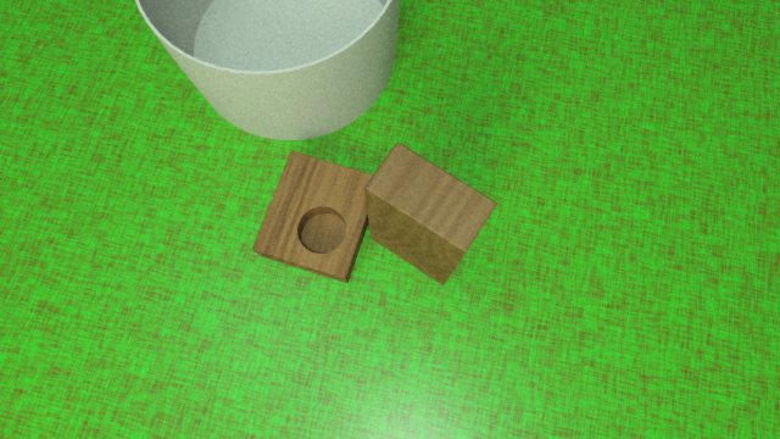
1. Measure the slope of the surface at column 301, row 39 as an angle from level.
0 degrees
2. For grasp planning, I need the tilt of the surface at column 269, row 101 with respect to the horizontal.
88 degrees
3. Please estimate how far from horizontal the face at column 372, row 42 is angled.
89 degrees
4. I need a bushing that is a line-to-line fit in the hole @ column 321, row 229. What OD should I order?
3 centimeters
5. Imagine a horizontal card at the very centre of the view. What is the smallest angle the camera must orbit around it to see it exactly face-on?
16 degrees
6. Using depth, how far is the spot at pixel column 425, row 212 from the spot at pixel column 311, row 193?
11 centimeters
